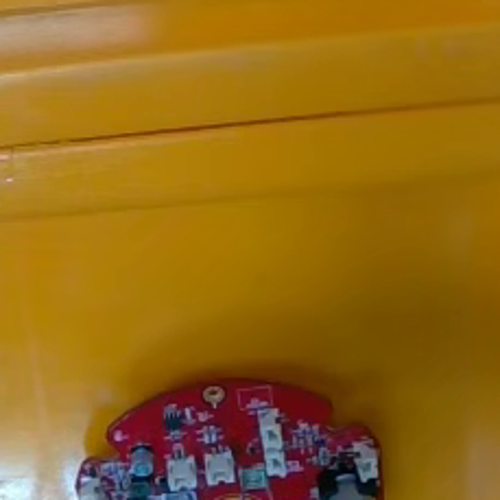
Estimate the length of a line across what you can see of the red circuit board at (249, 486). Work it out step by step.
Physical size ≈ 8.8 cm
Edge pixels: (80, 497), (378, 479)
Size in pixels = √((378 - 80)² + (497 - 479)²) = 299 px
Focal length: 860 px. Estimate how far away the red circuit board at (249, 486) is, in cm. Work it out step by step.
Depth = focal length × physical size / size in pixels = 860 × 8.8 / 299 = 25.3 cm
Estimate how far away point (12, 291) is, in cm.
24.7
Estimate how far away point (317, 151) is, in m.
0.167
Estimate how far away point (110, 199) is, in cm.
17.0
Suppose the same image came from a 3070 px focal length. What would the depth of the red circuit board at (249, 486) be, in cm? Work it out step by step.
Depth = focal length × physical size / size in pixels = 3070 × 8.8 / 299 = 90.4 cm
